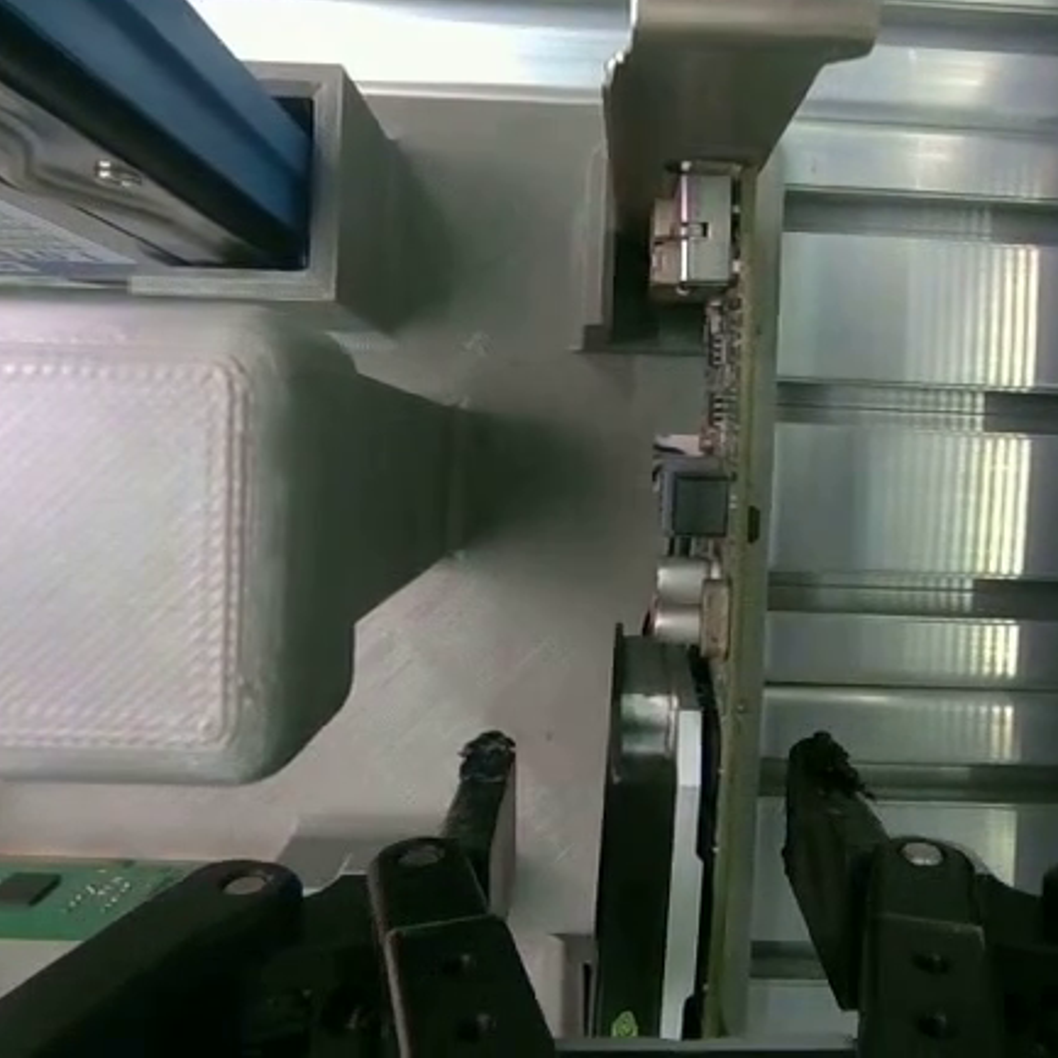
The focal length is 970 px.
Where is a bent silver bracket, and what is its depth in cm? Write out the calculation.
Location: (741, 25)
Edges: (619, 57), (856, 57)
Size in the image = 856 - 619 = 237 px
Actual size ≈ 1.9 cm
Depth = focal length * actual size / size in the image = 970 * 1.9 / 237 = 7.8 cm
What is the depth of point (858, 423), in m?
0.201
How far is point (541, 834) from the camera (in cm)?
19.7
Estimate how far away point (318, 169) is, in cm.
15.4
